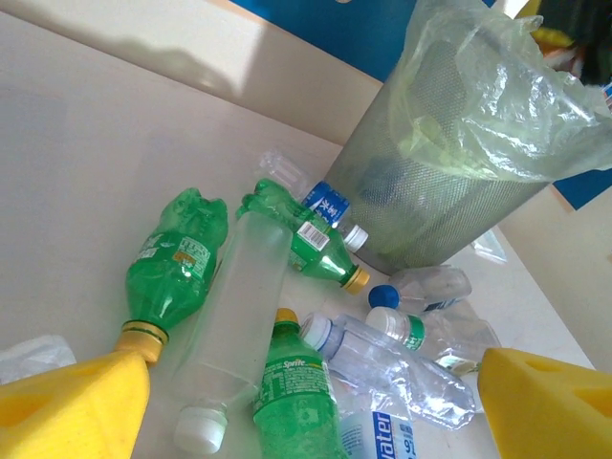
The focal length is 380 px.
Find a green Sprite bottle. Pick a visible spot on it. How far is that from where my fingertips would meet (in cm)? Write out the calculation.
Where the fingertips would meet: pixel (312, 368), depth ≈ 9.4 cm
Green Sprite bottle: pixel (319, 253), depth ≈ 38.6 cm
Forward = object depth - fingertip depth = 38.6 - 9.4 = 29.2 cm
Right of the fingertips ≈ 1.2 cm
Down from the fingertips ≈ -0.9 cm
Distance = sqrt(forward^2 + right^2 + down^2) = sqrt(29.2^2 + 1.2^2 + (-0.9)^2) = 29.2 cm
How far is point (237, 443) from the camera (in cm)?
26.9
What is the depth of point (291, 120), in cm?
67.9
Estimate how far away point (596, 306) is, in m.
0.725
